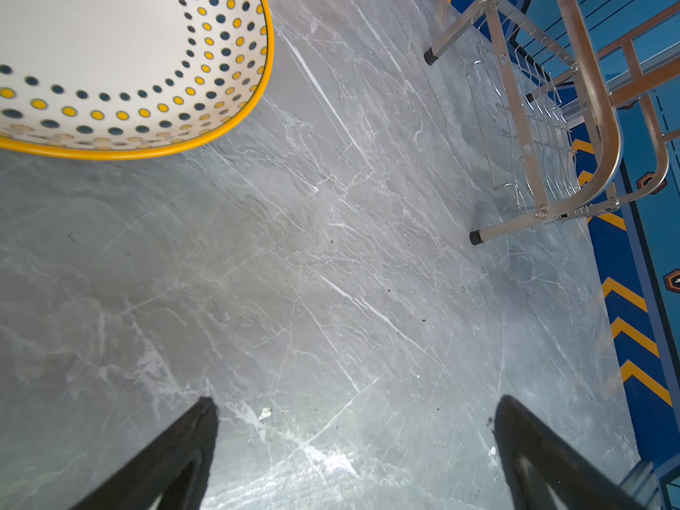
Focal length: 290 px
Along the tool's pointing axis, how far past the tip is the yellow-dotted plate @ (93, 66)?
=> 4.7 inches
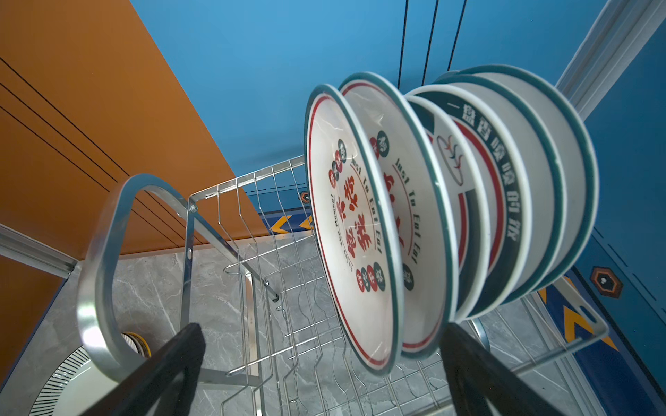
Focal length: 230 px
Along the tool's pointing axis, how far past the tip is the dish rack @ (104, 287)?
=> 1.6 inches
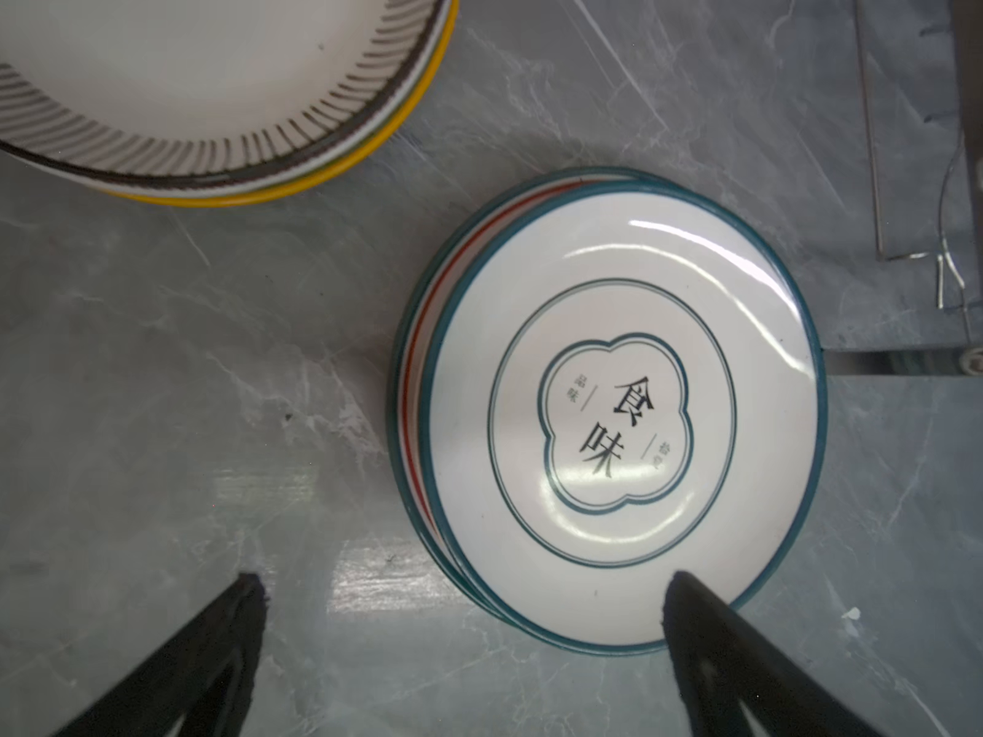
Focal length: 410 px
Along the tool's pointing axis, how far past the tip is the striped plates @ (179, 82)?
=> 4.9 inches
